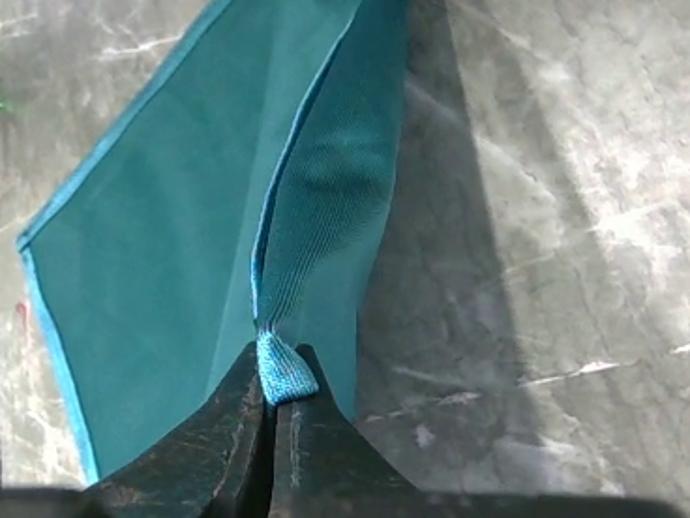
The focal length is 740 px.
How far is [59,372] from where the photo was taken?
33.6 centimetres

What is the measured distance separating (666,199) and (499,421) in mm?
74

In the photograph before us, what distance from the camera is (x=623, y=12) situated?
0.662 ft

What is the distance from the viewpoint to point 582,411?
196mm

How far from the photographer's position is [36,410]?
1.166 feet

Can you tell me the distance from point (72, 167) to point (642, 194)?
27.1 cm

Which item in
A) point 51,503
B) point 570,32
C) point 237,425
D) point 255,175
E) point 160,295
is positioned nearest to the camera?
point 51,503

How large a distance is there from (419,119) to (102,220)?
162mm

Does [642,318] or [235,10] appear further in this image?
[235,10]

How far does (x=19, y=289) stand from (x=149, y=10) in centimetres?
15.9

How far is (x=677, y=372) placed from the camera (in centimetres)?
18.3

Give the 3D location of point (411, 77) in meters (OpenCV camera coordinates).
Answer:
(0.021, -0.059, 0.241)

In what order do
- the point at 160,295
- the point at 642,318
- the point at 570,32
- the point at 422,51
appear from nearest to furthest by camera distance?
the point at 642,318
the point at 570,32
the point at 422,51
the point at 160,295

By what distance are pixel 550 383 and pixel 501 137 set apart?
0.072m

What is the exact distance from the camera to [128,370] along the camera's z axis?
30.5 cm

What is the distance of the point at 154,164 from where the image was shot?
0.307m

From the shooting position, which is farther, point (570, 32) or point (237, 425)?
point (570, 32)

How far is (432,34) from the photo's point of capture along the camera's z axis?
0.782 feet

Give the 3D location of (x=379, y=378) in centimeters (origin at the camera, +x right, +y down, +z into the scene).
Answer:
(1.1, 3.8, 23.5)

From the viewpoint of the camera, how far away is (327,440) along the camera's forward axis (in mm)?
92

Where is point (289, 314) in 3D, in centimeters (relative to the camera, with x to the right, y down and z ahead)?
(-1.1, 1.1, 14.5)

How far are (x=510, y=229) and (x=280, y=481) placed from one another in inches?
5.85

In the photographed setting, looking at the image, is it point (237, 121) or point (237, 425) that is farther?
point (237, 121)
